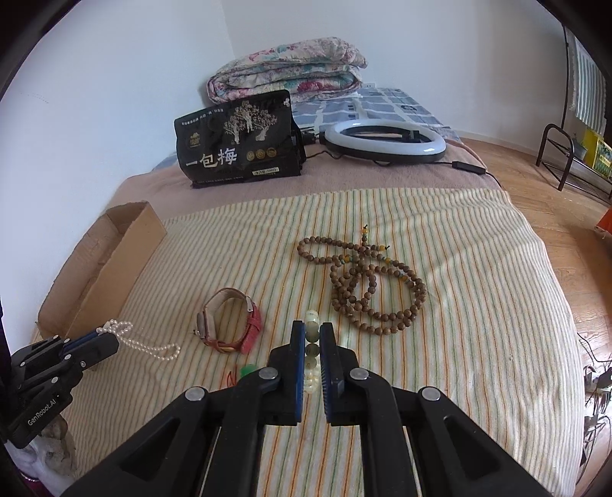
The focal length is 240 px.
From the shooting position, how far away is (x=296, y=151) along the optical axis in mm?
353

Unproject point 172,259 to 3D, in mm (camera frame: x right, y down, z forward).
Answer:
(-185, -9, 286)

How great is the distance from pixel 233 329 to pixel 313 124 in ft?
2.126

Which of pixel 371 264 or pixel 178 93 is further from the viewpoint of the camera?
pixel 178 93

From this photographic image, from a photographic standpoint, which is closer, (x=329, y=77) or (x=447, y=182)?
(x=447, y=182)

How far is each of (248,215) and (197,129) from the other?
0.217m

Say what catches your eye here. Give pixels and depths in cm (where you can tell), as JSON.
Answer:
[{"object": "ring light", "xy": [384, 142]}, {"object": "long brown bead necklace", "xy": [367, 283]}, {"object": "pale jade-bead bracelet", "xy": [312, 358]}, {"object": "folded quilt", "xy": [287, 69], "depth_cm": 77.7}]

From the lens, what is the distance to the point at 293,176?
380 mm

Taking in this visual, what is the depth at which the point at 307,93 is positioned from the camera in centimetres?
86.7

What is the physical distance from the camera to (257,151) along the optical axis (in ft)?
1.144

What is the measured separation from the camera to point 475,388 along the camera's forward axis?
13.4 centimetres

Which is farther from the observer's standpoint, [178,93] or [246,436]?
[178,93]

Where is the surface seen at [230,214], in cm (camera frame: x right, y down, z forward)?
(-11.2, -7.6, 32.6)

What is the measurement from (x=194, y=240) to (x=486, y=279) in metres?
0.366

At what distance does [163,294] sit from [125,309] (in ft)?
0.234

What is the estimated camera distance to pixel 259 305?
0.716ft

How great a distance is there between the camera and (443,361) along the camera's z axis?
0.157 metres

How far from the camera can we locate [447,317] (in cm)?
17.8
